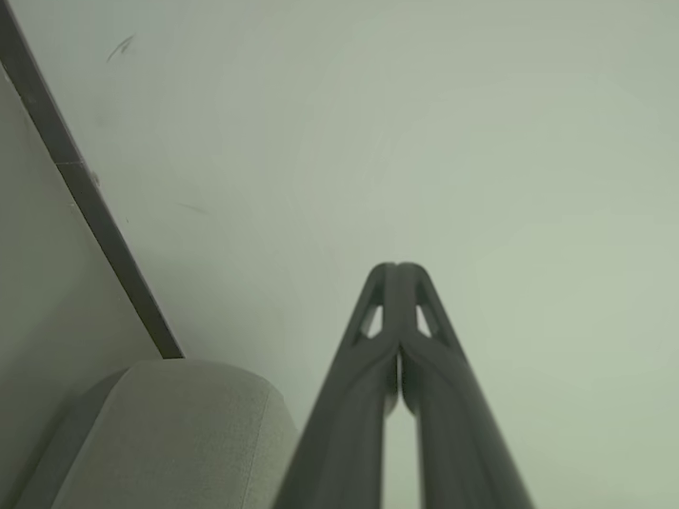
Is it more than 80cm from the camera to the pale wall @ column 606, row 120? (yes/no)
No.
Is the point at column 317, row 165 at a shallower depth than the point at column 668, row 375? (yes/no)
Yes.
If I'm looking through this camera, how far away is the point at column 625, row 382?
Looks like 61.0cm.
